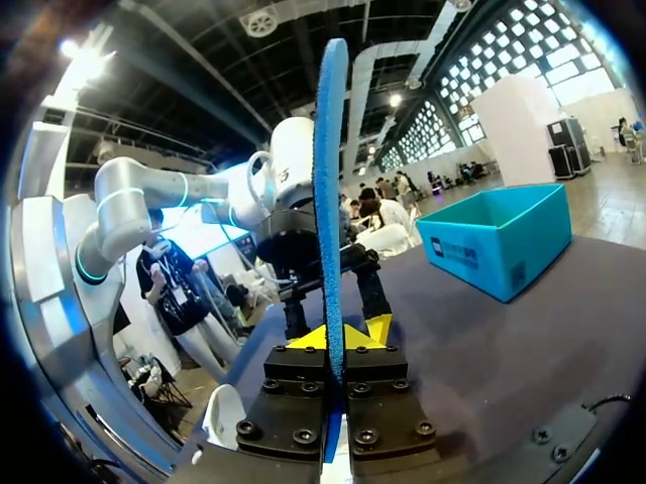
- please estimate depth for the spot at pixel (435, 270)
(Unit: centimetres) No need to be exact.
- Looks like 56 cm.
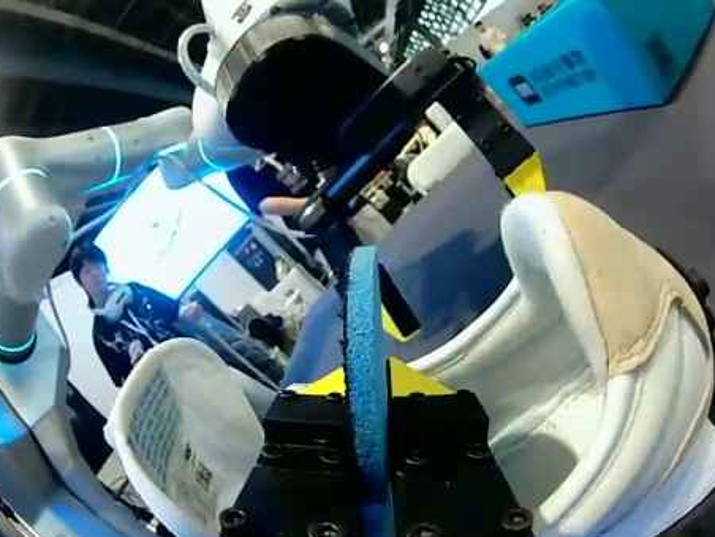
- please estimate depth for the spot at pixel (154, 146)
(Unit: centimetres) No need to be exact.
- Looks like 51 cm.
